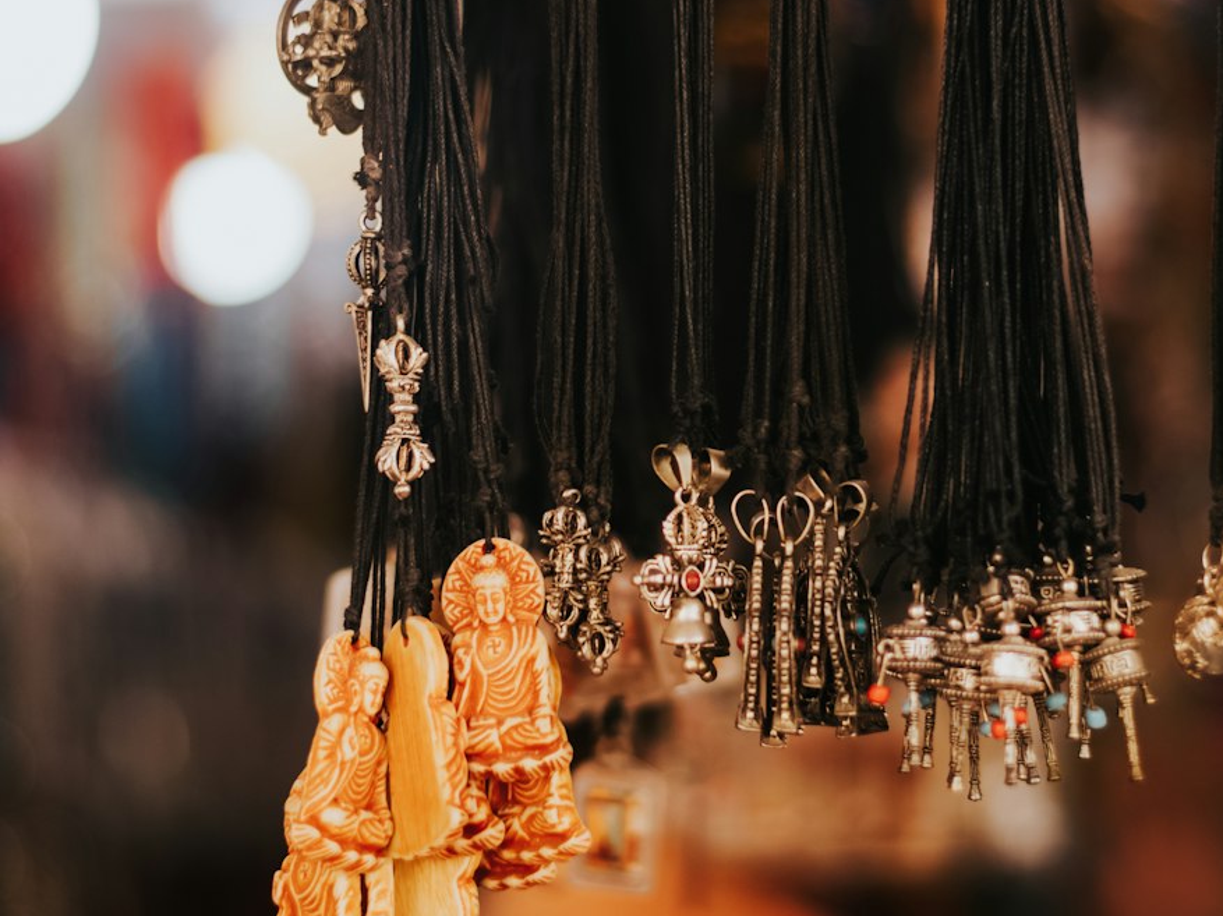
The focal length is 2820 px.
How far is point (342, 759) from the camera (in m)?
0.649
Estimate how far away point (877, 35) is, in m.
0.878
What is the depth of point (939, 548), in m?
0.669
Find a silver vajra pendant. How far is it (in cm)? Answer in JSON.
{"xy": [805, 614], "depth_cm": 67.7}
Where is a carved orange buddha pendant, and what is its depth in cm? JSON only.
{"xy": [513, 708], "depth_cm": 65.6}
